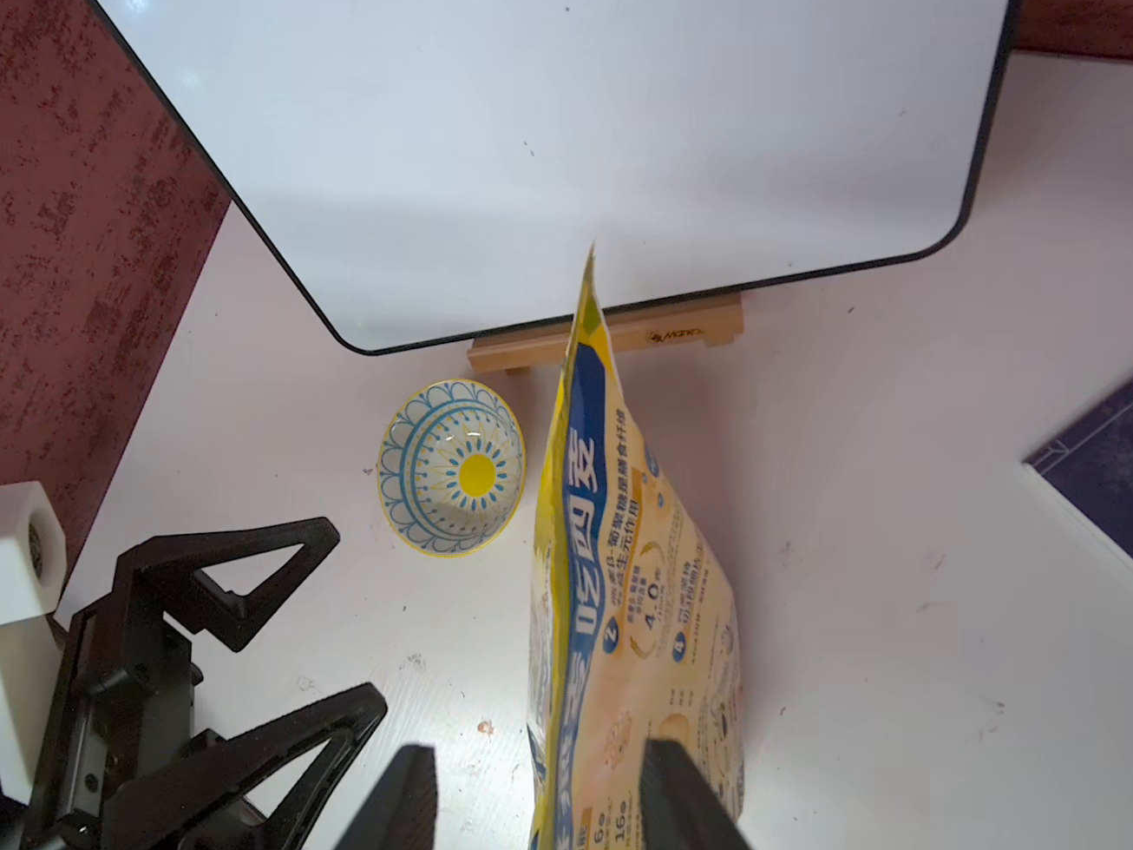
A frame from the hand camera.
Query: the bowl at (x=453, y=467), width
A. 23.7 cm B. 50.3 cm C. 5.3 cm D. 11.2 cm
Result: D.
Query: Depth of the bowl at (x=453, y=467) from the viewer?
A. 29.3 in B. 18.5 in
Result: B.
